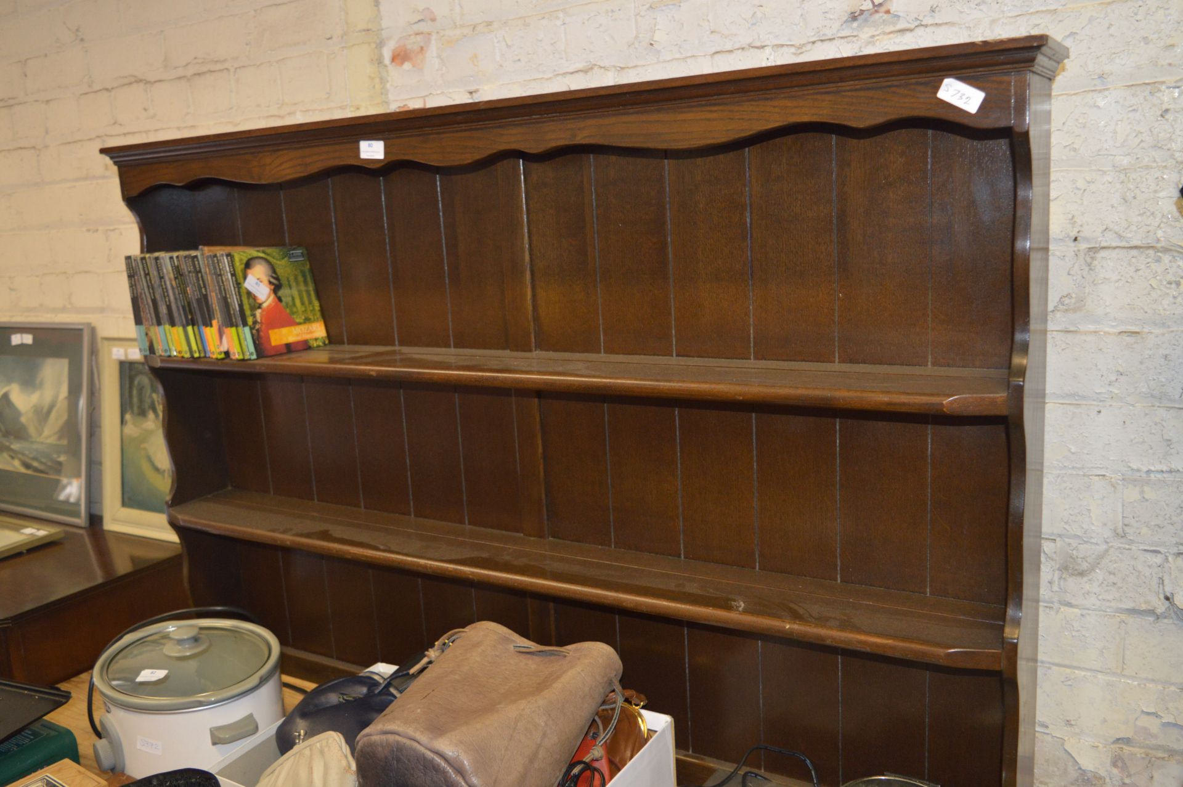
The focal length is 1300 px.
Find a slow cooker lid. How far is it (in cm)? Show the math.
Pixel: (186, 664)
Endpoints: (96, 678), (278, 650)
Size in the image = √((278 − 96)² + (678 − 650)²) = 184 px
Actual size ≈ 25.5 cm
Depth = focal length × actual size ÷ size in the image = 1300 × 25.5 ÷ 184 = 180.2 cm
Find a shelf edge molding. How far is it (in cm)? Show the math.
Pixel: (613, 114)
Endpoints: (116, 163), (1053, 71)
Size in the image = √((1053 − 116)² + (163 − 71)²) = 942 px
Actual size ≈ 111.8 cm
Depth = focal length × actual size ÷ size in the image = 1300 × 111.8 ÷ 942 = 154.3 cm
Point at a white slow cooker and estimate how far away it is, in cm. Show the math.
Pixel: (186, 694)
Endpoints: (96, 743), (278, 651)
Size in the image = √((278 − 96)² + (743 − 651)²) = 204 px
Actual size ≈ 27.7 cm
Depth = focal length × actual size ÷ size in the image = 1300 × 27.7 ÷ 204 = 176.5 cm
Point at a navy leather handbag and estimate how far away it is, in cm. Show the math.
Pixel: (348, 703)
Endpoints: (276, 740), (438, 654)
Size in the image = √((438 − 276)² + (740 − 654)²) = 183 px
Actual size ≈ 24.0 cm
Depth = focal length × actual size ÷ size in the image = 1300 × 24.0 ÷ 183 = 170.5 cm
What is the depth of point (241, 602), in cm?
226.6
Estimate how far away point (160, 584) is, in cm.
228.0
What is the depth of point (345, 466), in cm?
209.1
